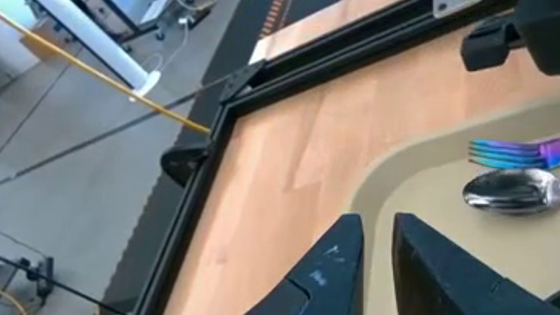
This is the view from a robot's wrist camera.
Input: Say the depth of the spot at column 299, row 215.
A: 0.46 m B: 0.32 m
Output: A
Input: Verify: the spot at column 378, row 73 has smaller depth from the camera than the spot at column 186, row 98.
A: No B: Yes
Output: B
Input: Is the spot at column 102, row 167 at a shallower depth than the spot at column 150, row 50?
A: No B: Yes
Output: B
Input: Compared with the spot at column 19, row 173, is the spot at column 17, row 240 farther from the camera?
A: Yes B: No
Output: B
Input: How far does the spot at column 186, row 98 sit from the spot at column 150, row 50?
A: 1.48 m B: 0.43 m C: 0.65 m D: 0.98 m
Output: A
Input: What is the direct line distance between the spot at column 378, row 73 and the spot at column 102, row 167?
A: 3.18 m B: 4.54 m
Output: A
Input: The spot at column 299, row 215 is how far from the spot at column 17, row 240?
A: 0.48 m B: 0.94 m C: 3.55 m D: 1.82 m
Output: C
